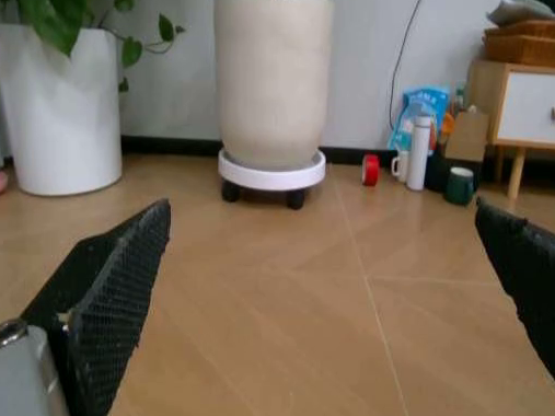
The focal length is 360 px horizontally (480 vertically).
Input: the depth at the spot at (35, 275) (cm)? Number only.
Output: 82.8
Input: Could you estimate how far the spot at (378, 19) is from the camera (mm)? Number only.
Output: 1500
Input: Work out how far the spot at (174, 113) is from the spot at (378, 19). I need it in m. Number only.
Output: 0.961
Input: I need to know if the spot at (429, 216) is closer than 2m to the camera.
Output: yes
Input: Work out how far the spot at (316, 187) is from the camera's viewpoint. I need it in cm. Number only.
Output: 137.2
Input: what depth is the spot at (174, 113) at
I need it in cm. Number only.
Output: 162.9
